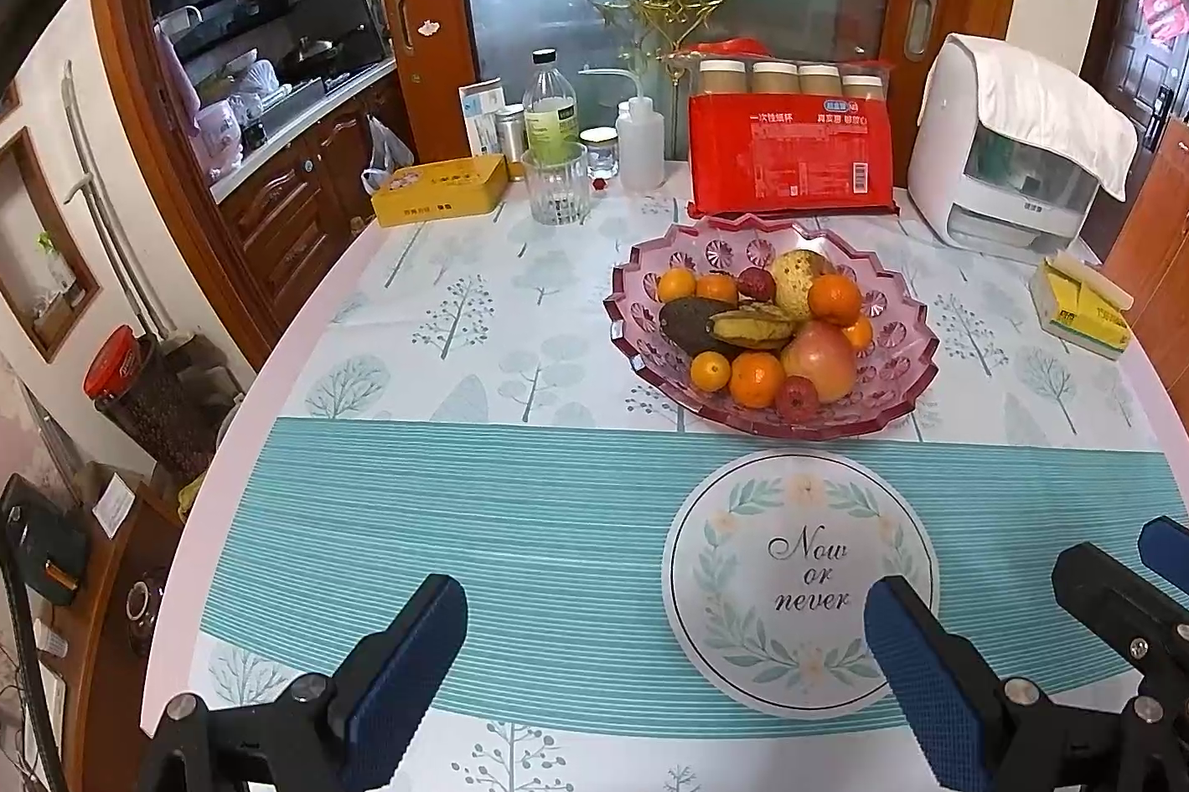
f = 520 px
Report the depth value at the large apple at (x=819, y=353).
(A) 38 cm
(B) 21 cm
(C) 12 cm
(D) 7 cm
(A) 38 cm
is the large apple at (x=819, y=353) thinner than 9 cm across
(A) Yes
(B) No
(A) Yes
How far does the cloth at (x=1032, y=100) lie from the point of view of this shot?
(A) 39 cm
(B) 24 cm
(A) 39 cm
